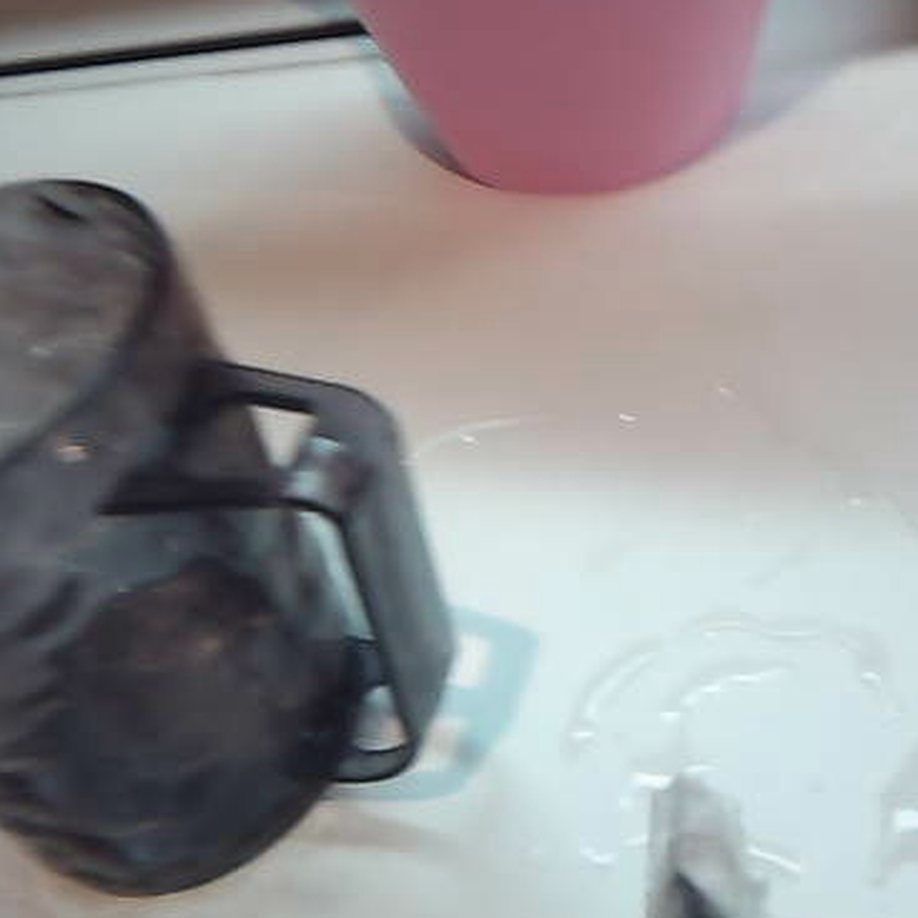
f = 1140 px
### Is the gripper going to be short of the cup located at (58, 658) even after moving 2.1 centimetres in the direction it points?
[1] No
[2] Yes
[2] Yes

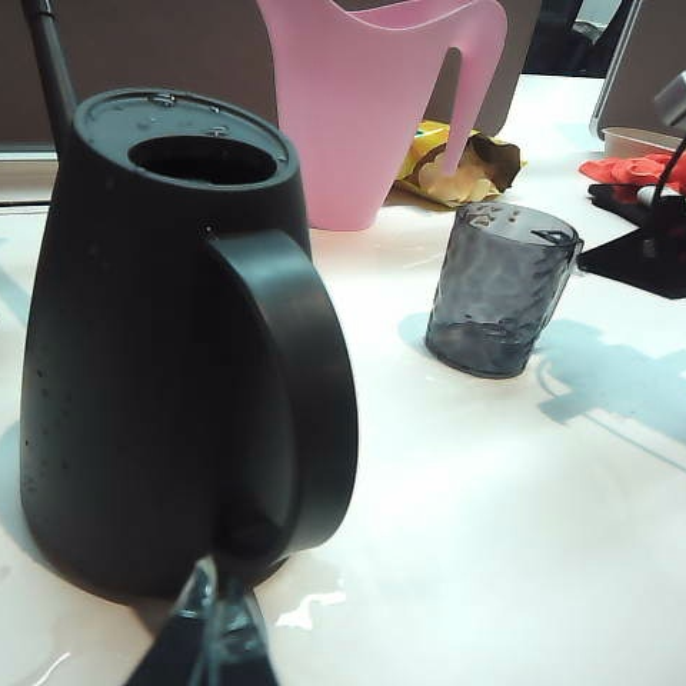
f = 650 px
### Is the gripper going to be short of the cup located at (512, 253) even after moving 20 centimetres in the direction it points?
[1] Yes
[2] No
[1] Yes

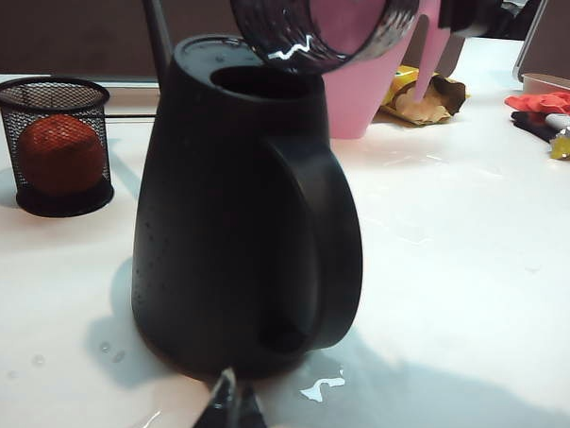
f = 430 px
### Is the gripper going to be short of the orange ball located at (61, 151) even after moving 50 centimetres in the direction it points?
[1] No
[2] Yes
[1] No

